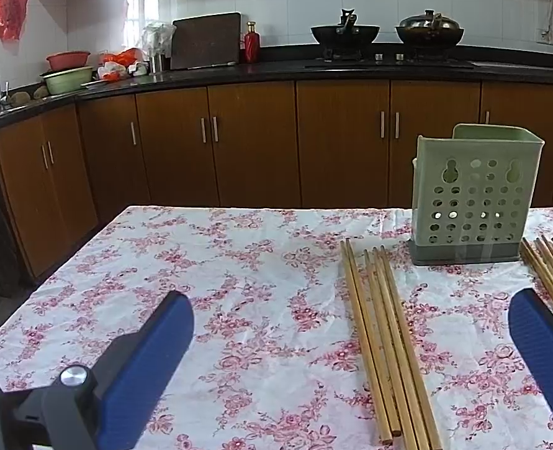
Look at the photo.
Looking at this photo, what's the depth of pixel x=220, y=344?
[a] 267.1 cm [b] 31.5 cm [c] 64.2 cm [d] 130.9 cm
[b]
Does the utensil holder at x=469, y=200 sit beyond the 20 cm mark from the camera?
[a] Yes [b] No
[a]
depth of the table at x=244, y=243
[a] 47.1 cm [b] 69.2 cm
[a]
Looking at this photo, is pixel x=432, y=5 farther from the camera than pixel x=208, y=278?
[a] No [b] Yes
[b]
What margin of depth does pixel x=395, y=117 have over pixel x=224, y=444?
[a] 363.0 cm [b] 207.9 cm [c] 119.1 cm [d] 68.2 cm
[c]
